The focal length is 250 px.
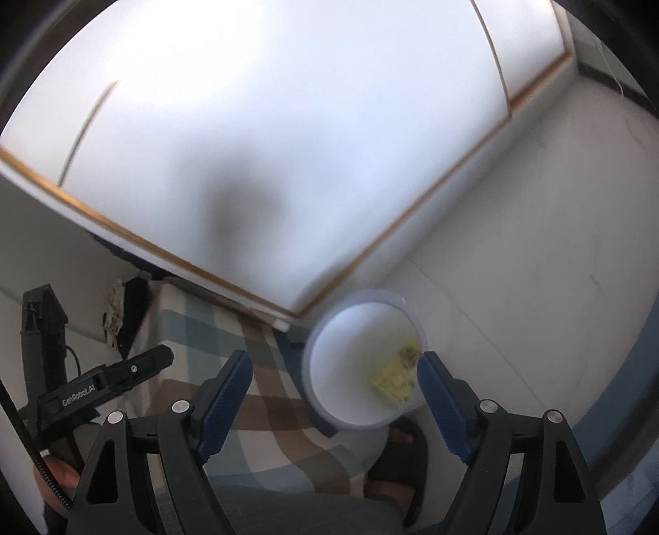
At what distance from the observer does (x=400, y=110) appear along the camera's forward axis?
338mm

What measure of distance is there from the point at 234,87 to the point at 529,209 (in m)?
0.621

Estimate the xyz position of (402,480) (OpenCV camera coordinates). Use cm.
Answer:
(12.2, 36.0, 35.6)

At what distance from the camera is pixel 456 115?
1.240 ft

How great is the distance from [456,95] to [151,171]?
0.530 metres

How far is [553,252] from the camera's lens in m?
0.389

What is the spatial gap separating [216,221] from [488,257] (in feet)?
1.743

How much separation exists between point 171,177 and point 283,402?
1.259 ft

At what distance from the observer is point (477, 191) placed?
545 mm

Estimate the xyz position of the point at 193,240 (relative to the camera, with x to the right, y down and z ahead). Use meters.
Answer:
(-0.218, -0.069, 0.339)

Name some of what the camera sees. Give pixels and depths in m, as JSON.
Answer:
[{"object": "black slipper", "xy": [398, 456], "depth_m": 0.383}]

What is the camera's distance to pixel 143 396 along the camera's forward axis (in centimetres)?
30.5

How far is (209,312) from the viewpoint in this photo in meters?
0.411

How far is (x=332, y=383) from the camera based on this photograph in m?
0.402

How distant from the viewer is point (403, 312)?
333 mm

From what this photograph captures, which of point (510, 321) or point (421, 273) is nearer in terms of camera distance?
point (510, 321)

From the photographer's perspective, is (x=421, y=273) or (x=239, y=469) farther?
(x=421, y=273)

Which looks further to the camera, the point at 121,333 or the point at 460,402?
the point at 121,333
